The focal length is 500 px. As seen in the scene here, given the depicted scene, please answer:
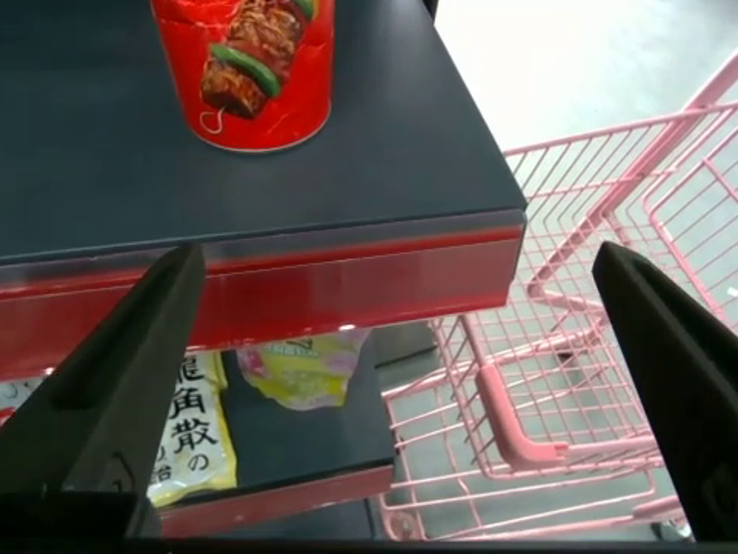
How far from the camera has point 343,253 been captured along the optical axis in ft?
0.677

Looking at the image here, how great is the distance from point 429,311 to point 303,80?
0.117 meters

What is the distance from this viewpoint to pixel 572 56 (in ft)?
6.150

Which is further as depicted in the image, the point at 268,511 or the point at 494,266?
the point at 268,511

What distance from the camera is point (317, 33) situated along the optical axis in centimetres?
19.2

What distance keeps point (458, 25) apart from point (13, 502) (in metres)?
2.141

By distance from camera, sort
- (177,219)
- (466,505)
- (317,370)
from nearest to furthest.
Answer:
(177,219)
(317,370)
(466,505)

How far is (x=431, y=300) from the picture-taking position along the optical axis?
0.235 m

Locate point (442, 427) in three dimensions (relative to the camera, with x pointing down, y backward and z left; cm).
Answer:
(32.1, -107.9, -15.5)

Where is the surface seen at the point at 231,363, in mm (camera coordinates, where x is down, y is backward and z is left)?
(104, -595, 165)

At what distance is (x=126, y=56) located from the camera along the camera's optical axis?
9.84 inches

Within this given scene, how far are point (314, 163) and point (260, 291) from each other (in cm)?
6.1

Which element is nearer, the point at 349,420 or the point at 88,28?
the point at 88,28

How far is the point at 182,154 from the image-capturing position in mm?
214

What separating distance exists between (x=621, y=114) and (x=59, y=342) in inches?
74.27

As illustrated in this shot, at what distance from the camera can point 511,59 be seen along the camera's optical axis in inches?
71.88

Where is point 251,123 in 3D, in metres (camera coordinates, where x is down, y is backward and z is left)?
(-0.064, -0.207, 0.049)

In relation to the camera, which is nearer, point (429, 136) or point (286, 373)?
point (429, 136)

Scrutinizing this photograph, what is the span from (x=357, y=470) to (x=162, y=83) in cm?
44.8

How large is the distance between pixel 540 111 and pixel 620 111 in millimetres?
288

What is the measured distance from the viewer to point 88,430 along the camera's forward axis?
69 millimetres

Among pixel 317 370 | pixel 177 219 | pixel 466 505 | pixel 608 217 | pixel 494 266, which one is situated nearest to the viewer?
pixel 177 219

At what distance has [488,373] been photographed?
0.429 meters
